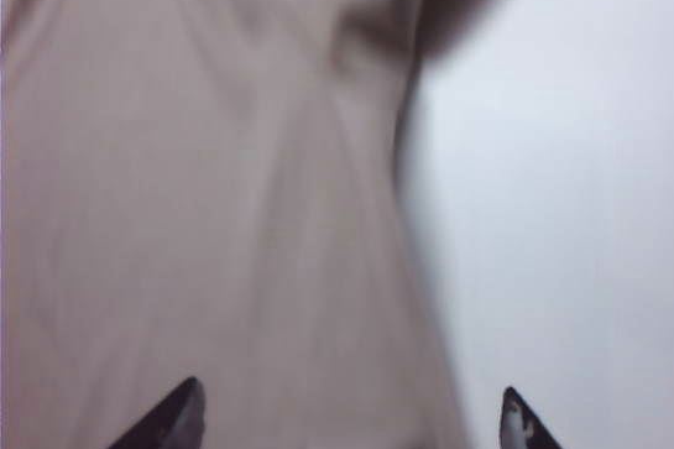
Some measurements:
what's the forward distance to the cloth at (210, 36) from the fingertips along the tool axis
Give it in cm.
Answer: Around 18.0 centimetres forward.
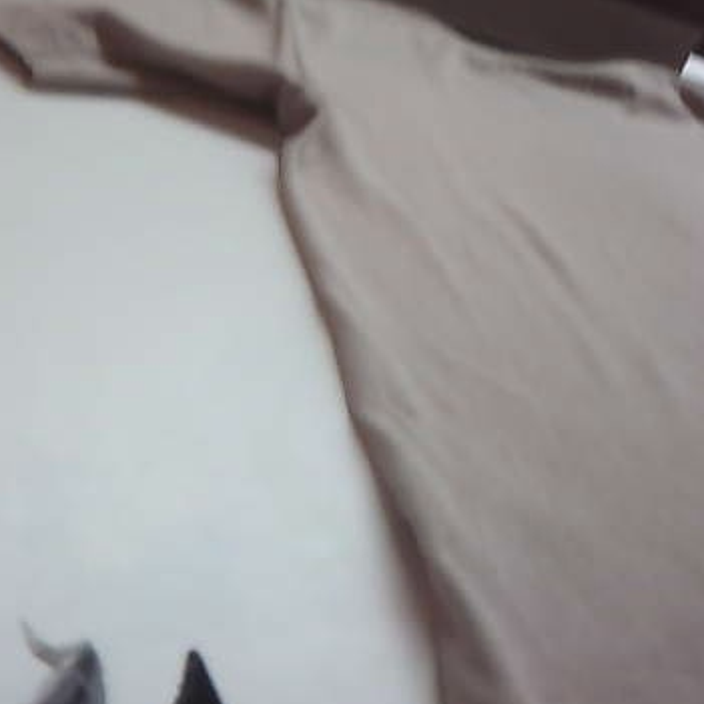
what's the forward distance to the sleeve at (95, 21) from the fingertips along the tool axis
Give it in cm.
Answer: Around 39.5 centimetres forward.
